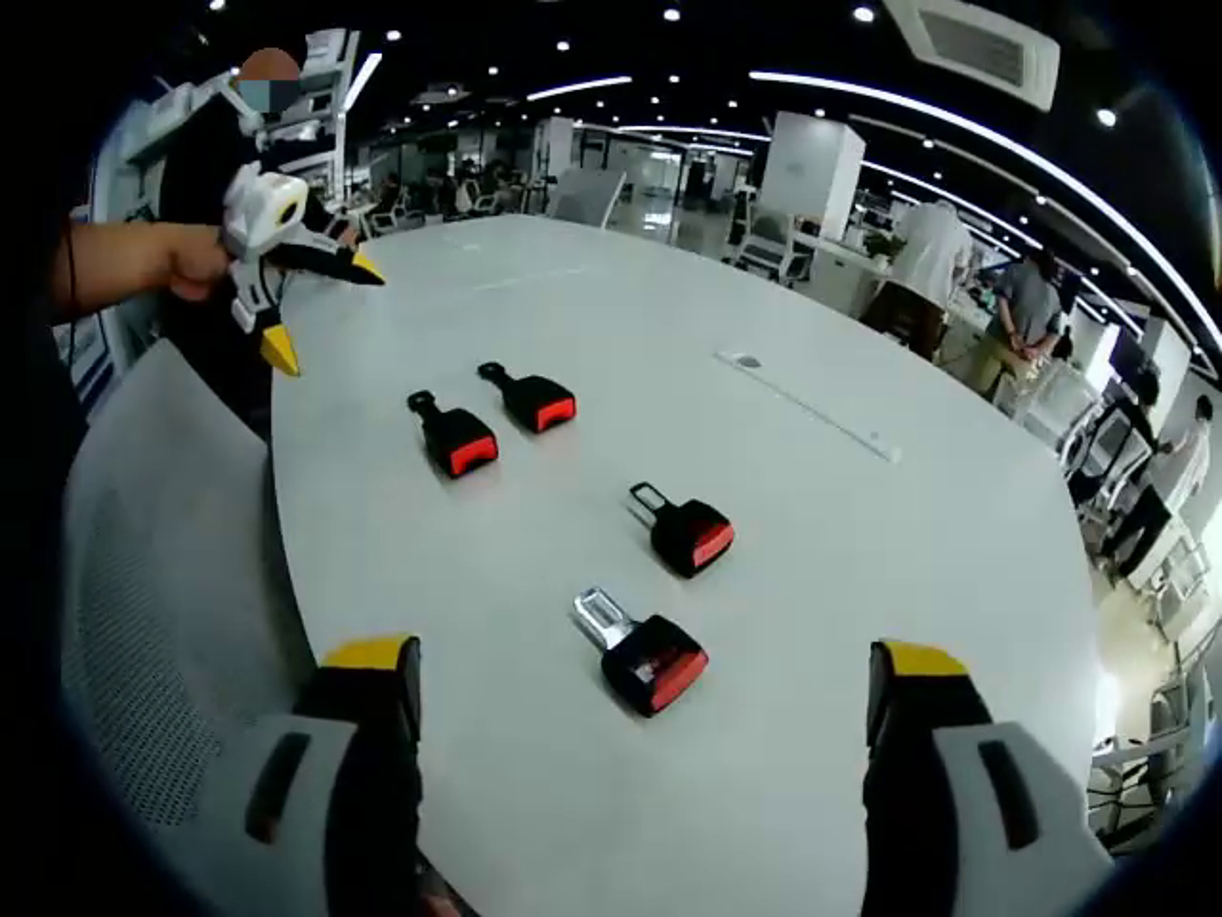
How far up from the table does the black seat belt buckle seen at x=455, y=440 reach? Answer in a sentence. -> As it sits, the black seat belt buckle seen at x=455, y=440 is 0.032 meters tall.
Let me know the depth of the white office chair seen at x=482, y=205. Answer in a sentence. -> Measured from the camera, the white office chair seen at x=482, y=205 is 4.450 meters away.
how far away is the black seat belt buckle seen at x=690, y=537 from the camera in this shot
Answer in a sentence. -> The depth of the black seat belt buckle seen at x=690, y=537 is 0.271 meters.
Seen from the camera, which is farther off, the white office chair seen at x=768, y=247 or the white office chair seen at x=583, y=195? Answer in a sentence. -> Given the white office chair seen at x=768, y=247 and the white office chair seen at x=583, y=195, the farther one from the lens is the white office chair seen at x=768, y=247.
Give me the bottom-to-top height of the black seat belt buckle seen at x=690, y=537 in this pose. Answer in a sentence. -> In this pose, the height of the black seat belt buckle seen at x=690, y=537 is 0.031 meters.
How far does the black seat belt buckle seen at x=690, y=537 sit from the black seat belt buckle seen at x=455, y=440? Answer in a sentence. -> The actual distance between the black seat belt buckle seen at x=455, y=440 and the black seat belt buckle seen at x=690, y=537 is close to 0.204 meters.
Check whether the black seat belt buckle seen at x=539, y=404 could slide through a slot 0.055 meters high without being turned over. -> Yep
